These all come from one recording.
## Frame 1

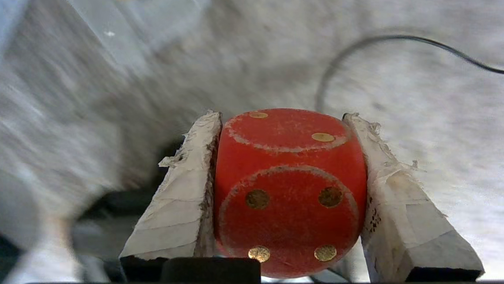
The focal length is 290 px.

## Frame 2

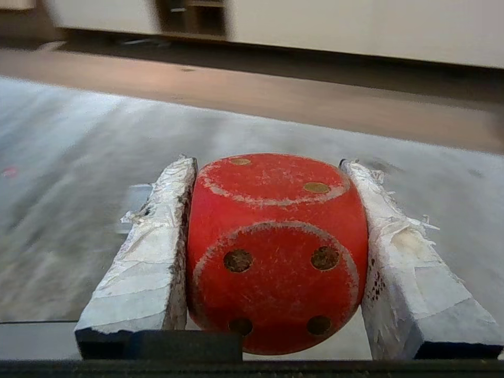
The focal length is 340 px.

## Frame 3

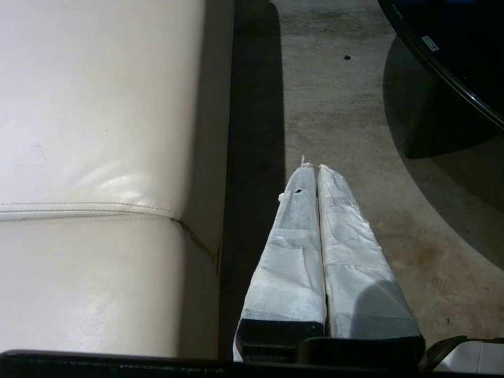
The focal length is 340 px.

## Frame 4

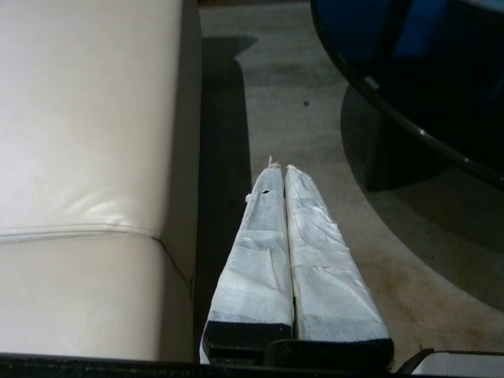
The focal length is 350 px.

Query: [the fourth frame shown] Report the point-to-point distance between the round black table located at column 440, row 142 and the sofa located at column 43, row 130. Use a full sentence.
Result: Going straight from the round black table located at column 440, row 142 to the sofa located at column 43, row 130 covers 51.5 cm.
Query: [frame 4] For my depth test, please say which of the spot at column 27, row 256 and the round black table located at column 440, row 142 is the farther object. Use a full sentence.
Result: Comparing the spot at column 27, row 256 with the round black table located at column 440, row 142, the object at greater depth is the round black table located at column 440, row 142.
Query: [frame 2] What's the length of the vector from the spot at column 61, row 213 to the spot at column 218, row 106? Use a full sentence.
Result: The vector from the spot at column 61, row 213 to the spot at column 218, row 106 has a length of 70.0 cm.
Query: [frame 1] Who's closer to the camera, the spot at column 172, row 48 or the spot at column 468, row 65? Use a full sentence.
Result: Of the two, the spot at column 172, row 48 and the spot at column 468, row 65, the one nearest the camera is the spot at column 468, row 65.
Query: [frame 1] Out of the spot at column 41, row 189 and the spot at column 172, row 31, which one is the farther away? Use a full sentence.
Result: Looking at the spot at column 41, row 189 and the spot at column 172, row 31, the one further back is the spot at column 41, row 189.
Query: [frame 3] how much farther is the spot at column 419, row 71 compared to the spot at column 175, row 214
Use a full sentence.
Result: The difference in camera distance, the spot at column 419, row 71 minus the spot at column 175, row 214, is 55.7 cm.
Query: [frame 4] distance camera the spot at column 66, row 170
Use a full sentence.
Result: In camera coordinates, the spot at column 66, row 170 has a depth of 41.9 cm.
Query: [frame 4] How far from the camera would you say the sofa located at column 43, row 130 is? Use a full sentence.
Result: Relative to the camera, the sofa located at column 43, row 130 sits at a depth of 45.5 cm.
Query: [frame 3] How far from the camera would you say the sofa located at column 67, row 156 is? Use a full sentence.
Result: The camera sees the sofa located at column 67, row 156 at a depth of 37.3 cm.
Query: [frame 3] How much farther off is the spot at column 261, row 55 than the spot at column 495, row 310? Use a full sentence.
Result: The additional distance from the camera to the spot at column 261, row 55, beyond the spot at column 495, row 310, is 37.4 cm.
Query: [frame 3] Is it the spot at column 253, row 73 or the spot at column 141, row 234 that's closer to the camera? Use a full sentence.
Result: Of the spot at column 253, row 73 and the spot at column 141, row 234, the camera is closer to the spot at column 141, row 234.
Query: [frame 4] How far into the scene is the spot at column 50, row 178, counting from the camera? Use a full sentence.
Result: The spot at column 50, row 178 lies at roughly 41.4 cm from the camera.
